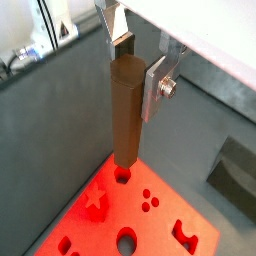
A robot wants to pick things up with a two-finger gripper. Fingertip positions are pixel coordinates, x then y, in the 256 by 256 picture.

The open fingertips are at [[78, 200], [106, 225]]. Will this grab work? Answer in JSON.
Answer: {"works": true}

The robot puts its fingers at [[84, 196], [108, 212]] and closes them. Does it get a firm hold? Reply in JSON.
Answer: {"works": true}

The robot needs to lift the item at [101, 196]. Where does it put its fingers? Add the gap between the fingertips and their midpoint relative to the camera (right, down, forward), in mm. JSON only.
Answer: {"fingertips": [[81, 214], [111, 194]], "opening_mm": 57, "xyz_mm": [-49, 100, 276]}

